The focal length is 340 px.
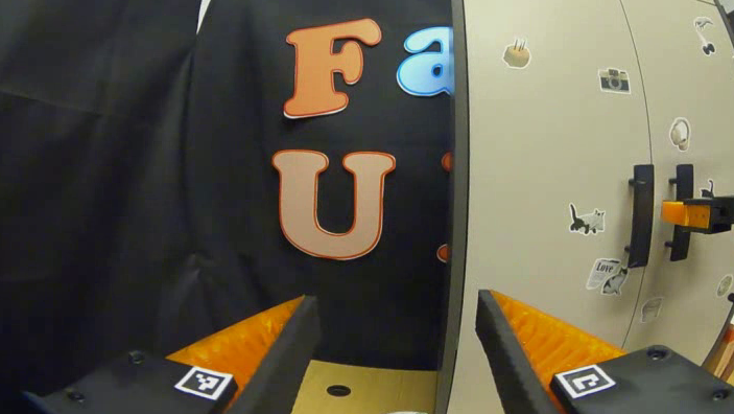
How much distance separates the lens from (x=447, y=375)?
44.4cm

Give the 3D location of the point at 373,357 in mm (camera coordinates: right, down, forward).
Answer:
(9, 521, 924)

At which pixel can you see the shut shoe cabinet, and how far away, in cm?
(563, 110), 35.9 cm

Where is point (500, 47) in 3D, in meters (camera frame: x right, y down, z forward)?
(0.177, -0.234, 0.368)

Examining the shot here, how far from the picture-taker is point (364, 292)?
89.2cm

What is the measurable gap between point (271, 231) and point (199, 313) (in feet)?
1.16

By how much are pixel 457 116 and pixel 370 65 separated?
20.87 inches

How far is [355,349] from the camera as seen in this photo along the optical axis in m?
0.93

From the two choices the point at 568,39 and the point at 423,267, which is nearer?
the point at 568,39

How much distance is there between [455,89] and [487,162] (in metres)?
0.11

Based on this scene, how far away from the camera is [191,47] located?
80.6cm

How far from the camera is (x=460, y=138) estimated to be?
392mm

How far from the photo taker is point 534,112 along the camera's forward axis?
368mm

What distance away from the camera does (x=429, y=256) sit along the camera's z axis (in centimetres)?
84.8

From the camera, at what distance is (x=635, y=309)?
0.36m

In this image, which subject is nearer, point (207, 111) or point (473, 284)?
point (473, 284)

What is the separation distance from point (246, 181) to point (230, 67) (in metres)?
0.38
